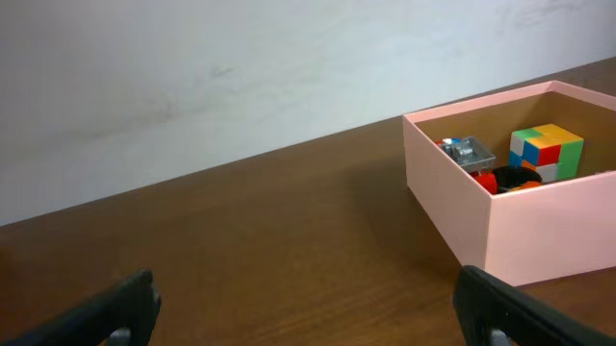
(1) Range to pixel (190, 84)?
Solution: 21.8 inches.
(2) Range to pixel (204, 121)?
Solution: 23.2 inches.
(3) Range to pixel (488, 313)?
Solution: 3.1 inches.
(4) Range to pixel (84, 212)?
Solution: 22.7 inches.
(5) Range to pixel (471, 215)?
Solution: 10.1 inches.
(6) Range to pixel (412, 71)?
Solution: 24.4 inches.
